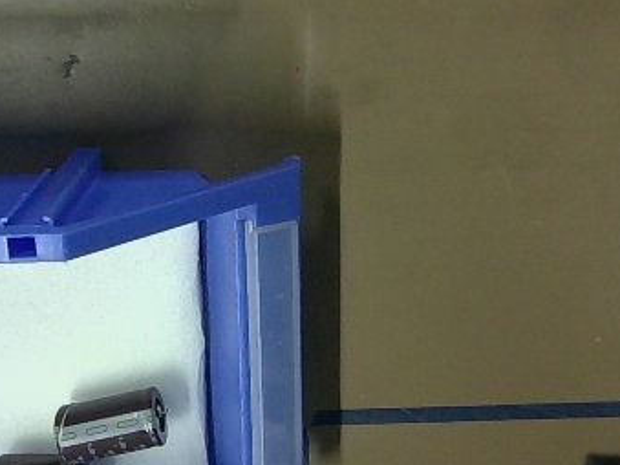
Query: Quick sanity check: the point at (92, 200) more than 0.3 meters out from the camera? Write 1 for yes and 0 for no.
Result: 1
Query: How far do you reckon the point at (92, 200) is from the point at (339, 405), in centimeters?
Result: Close to 20.5 centimeters.
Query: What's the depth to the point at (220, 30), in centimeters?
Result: The depth is 42.0 centimeters.
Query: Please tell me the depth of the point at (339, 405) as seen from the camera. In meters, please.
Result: I'd say 0.497 meters.
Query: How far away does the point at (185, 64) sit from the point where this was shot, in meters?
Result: That's 0.425 meters.
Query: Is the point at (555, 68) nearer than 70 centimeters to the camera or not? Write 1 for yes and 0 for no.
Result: 1
